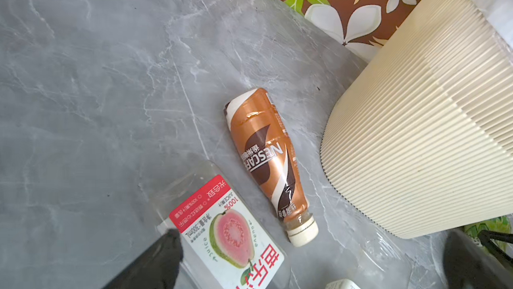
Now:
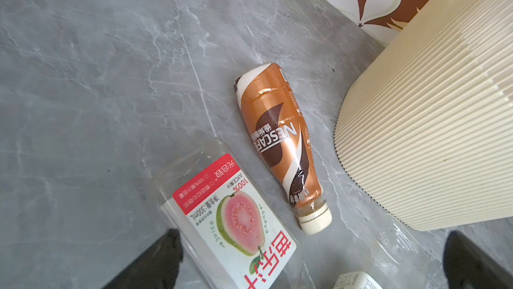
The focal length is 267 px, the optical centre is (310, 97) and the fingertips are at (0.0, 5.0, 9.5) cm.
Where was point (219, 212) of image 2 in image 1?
[212, 229]
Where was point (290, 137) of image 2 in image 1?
[277, 156]
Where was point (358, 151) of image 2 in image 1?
[342, 165]
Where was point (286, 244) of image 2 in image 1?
[275, 256]
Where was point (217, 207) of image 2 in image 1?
[210, 225]
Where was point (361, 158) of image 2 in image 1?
[345, 171]
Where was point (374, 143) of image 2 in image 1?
[356, 158]
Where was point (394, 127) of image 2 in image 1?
[373, 142]
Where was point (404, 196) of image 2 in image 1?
[386, 206]
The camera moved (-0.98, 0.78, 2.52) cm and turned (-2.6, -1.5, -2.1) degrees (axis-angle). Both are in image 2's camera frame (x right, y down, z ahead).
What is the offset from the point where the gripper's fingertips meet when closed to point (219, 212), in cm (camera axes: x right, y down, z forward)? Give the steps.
Match in image 1: (212, 229)
Lens distortion: small
With the camera's turn undone = (212, 229) rotated by (2.6, 1.5, 2.1) degrees = (217, 210)
Disparity in x = 217 - 219 = -2 px, too small to triangulate
Depth ≈ 19.5 cm
Right of the camera ≈ -6.6 cm
Down from the camera ≈ 7.9 cm
Offset = (right, down, depth) - fingertips = (-6.6, 7.9, 19.5) - (0.0, 5.0, 9.5) = (-6.6, 2.9, 10.0) cm
Between the fingers? no
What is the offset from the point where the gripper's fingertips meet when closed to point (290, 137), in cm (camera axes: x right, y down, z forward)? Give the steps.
Match in image 1: (277, 156)
Lens distortion: small
With the camera's turn undone = (277, 156) rotated by (2.6, 1.5, 2.1) degrees = (282, 142)
Disparity in x = 282 - 290 = -8 px, too small to triangulate
Depth ≈ 25.7 cm
Right of the camera ≈ -1.9 cm
Down from the camera ≈ 3.6 cm
Offset = (right, down, depth) - fingertips = (-1.9, 3.6, 25.7) - (0.0, 5.0, 9.5) = (-1.9, -1.4, 16.2) cm
Between the fingers? no
